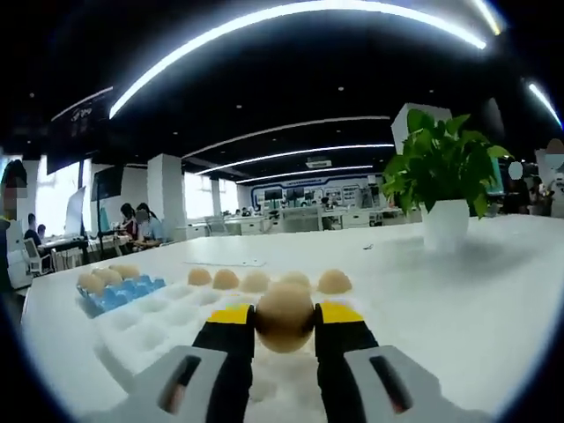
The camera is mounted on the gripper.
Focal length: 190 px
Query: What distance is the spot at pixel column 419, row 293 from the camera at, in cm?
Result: Somewhere near 20.7 centimetres.
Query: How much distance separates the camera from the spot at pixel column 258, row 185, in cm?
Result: About 553.0 centimetres from the camera.
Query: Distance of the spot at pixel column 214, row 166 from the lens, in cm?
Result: It's roughly 521.4 centimetres from the lens.
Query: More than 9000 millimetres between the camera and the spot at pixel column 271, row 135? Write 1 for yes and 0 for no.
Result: 0
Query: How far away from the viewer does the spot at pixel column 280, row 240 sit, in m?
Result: It's about 0.831 metres away.
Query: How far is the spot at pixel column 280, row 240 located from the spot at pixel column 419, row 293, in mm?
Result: approx 661 millimetres
